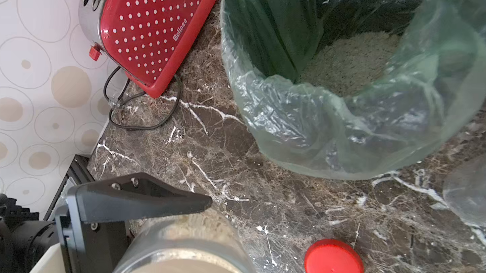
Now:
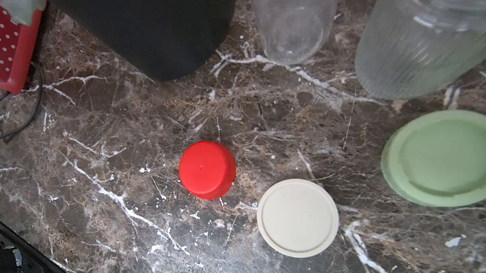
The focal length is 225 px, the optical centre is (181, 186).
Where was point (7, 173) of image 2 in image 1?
[122, 159]
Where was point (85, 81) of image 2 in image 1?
[224, 117]
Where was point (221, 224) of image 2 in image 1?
out of view
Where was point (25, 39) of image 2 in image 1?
[178, 54]
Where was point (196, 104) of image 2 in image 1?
[340, 200]
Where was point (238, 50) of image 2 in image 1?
[409, 173]
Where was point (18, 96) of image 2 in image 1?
[151, 97]
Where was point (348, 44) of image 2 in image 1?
out of view
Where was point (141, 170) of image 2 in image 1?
[258, 228]
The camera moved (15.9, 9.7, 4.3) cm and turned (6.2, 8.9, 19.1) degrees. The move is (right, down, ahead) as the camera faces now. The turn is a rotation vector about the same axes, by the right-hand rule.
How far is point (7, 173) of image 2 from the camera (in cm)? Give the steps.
Same point in image 1: (122, 159)
Lens distortion: small
With the camera's turn undone = (122, 159) rotated by (-6.2, -8.9, -19.1) degrees = (82, 210)
Disparity in x = 82 − 7 = 75 px
Pixels from centre = 82 − 181 = -99 px
Depth = (focal length × move right − pixels from centre × move ahead) / disparity = (225 × 15.9 − (-99) × 4.3) / 75 = (3577.5 − (-425.7)) / 75 = 4003.2 / 75 = 53.4 cm
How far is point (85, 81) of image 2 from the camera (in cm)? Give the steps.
Same point in image 1: (224, 117)
Lens distortion: small, but non-square pixels can throw off triangulation
Estimated depth ≈ 42.6 cm
